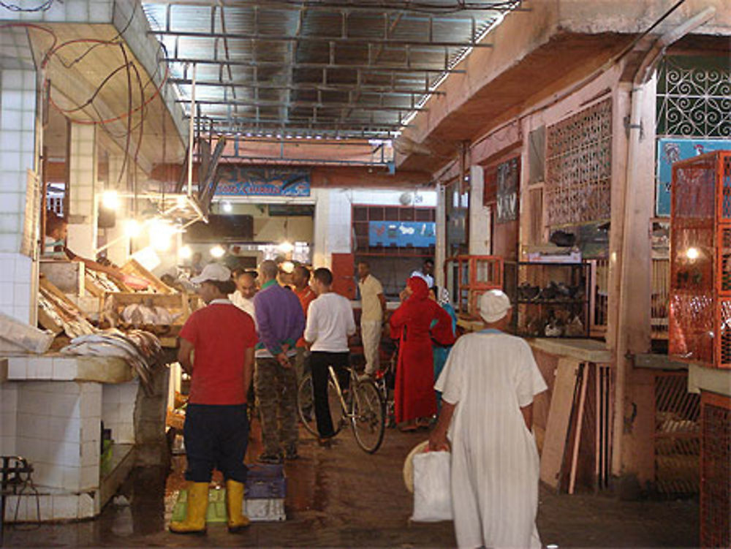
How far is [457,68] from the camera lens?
10.3 m

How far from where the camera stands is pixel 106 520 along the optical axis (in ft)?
20.2

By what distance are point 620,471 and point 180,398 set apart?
588 centimetres

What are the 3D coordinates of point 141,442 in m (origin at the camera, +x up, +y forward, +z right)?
(-1.58, 8.01, -2.10)

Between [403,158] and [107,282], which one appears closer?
[107,282]

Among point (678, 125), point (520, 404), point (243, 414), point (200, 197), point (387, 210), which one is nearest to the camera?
point (520, 404)

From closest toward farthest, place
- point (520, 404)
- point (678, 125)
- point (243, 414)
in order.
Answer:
point (520, 404)
point (243, 414)
point (678, 125)

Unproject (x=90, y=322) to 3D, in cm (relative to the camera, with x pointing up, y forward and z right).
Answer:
(-46, 806, -260)

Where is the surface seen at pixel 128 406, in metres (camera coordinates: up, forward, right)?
(-1.25, 8.08, -2.24)

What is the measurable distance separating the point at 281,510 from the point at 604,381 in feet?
9.74

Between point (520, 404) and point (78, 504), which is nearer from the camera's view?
point (520, 404)

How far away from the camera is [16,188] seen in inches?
255

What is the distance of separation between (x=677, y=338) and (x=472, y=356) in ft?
5.37

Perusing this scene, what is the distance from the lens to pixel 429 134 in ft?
40.8

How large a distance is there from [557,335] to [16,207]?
5.14 m

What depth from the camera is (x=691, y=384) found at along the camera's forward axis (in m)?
5.24

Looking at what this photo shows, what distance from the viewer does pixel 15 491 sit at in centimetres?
579

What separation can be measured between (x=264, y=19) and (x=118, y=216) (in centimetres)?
579

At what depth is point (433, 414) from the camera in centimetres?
998

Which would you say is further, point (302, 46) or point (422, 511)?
point (302, 46)

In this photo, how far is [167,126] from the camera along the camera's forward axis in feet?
36.9

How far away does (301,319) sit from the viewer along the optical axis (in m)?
8.43

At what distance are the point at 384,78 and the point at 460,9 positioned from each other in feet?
12.1
